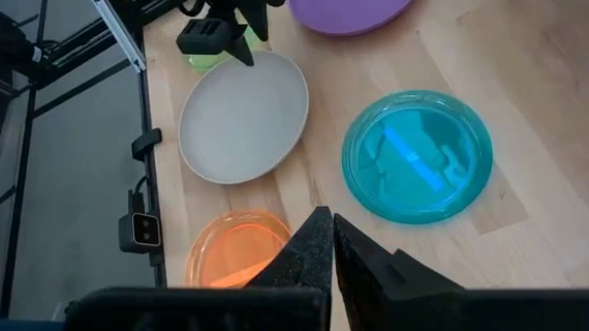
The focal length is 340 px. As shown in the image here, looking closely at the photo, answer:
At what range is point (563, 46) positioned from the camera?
35.3 centimetres

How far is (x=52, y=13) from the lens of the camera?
8.701 ft

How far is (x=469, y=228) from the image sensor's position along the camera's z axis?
332 millimetres

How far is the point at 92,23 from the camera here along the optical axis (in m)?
0.677

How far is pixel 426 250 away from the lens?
13.37 inches

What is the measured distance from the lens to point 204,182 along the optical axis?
1.542ft

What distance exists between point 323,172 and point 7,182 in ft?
8.528

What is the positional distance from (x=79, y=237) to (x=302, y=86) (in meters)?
1.805

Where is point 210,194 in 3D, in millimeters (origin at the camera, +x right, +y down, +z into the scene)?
(-116, 40, 460)

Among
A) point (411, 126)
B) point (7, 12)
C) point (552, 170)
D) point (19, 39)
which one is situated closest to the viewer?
point (552, 170)

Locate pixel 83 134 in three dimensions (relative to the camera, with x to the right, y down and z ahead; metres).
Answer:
(-1.273, -0.184, 1.990)

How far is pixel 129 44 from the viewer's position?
1.934 ft

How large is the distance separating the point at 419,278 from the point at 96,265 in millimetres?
1911

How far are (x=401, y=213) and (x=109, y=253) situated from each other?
1.658 m

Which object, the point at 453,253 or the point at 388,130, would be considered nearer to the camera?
the point at 453,253

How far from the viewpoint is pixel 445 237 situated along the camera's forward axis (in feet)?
1.104

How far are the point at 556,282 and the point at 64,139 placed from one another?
246.8 centimetres

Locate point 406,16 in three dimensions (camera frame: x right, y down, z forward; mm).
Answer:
(148, -197, 436)

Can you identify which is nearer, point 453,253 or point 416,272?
point 416,272

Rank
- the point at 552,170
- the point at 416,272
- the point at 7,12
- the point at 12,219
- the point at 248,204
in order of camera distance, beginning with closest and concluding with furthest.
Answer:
1. the point at 416,272
2. the point at 552,170
3. the point at 248,204
4. the point at 12,219
5. the point at 7,12

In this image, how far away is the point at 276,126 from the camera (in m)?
0.455

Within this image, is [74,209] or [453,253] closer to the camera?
[453,253]

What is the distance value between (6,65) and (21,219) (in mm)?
1810
